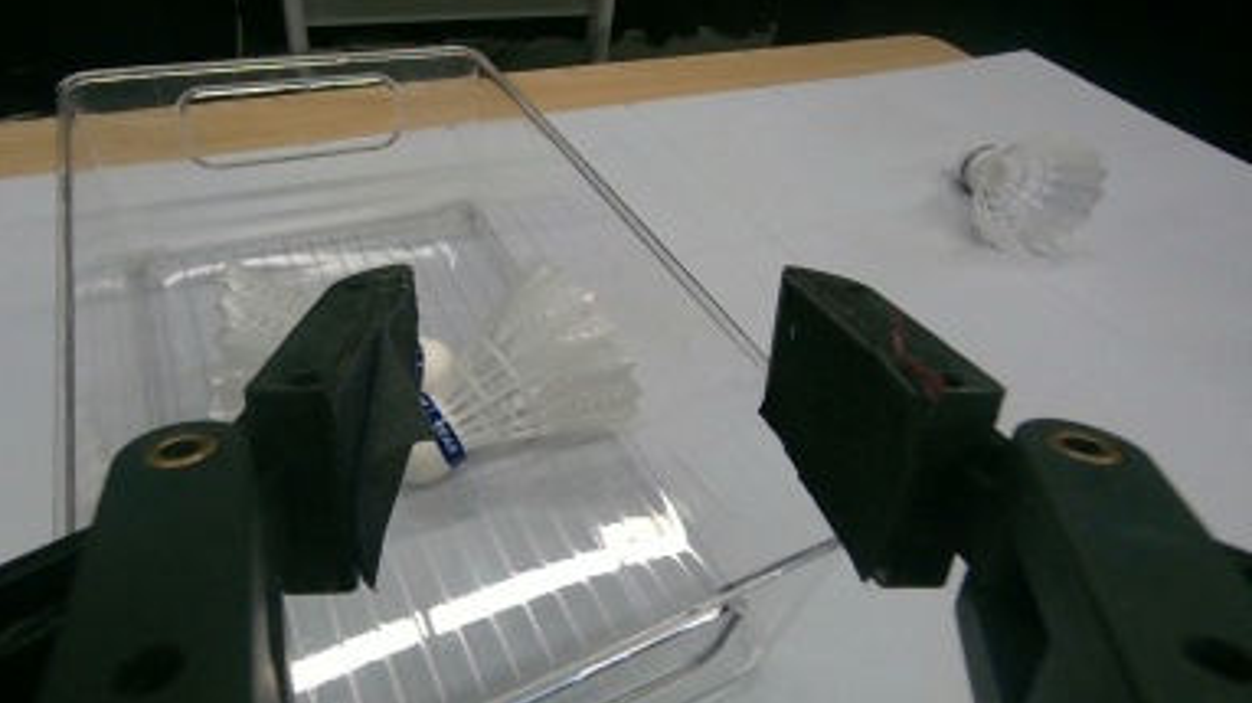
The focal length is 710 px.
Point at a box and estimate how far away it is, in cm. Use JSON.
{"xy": [603, 564], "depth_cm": 22.4}
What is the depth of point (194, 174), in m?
0.295
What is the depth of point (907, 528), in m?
0.083
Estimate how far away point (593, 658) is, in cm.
13.2
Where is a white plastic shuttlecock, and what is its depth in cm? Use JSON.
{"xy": [1034, 181], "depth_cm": 37.9}
